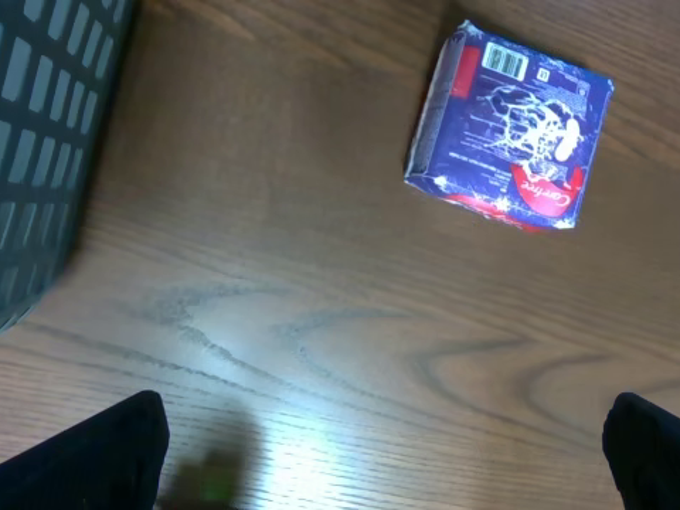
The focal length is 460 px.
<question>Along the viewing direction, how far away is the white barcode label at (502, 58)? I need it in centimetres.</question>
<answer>32.7 cm</answer>
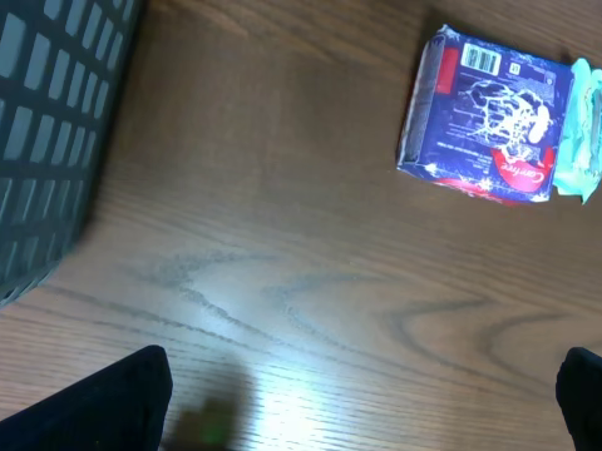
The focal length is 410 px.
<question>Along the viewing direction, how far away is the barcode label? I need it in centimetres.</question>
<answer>32.8 cm</answer>
